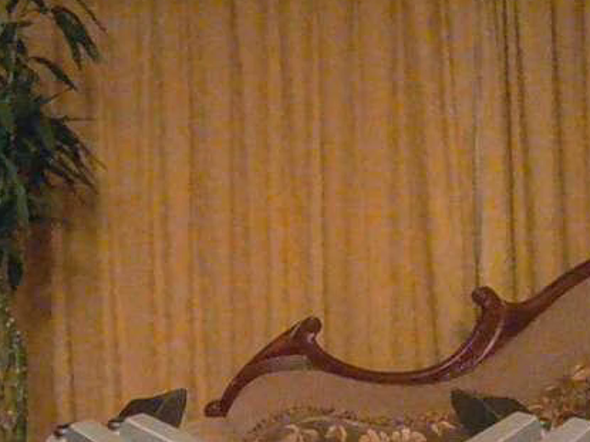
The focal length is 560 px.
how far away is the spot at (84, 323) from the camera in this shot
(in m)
~2.26 m

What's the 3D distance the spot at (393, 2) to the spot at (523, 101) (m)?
~0.67 m

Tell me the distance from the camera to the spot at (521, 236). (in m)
~2.27 m

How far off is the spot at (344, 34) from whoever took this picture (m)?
~2.35 m

